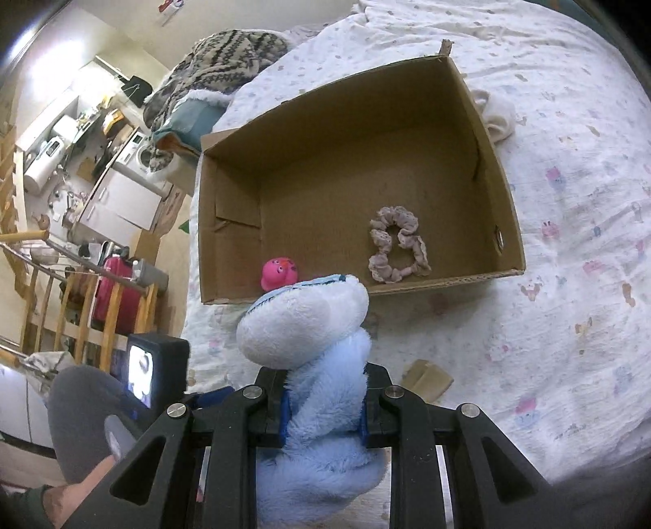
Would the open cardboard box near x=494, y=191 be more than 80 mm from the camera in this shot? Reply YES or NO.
YES
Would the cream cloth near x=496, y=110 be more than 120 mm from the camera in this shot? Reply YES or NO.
YES
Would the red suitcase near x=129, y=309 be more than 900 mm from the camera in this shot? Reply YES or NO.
YES
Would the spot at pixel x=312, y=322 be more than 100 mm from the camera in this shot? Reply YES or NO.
NO
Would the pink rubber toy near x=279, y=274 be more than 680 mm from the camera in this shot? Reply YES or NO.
NO
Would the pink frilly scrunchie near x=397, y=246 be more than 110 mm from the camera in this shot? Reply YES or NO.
YES
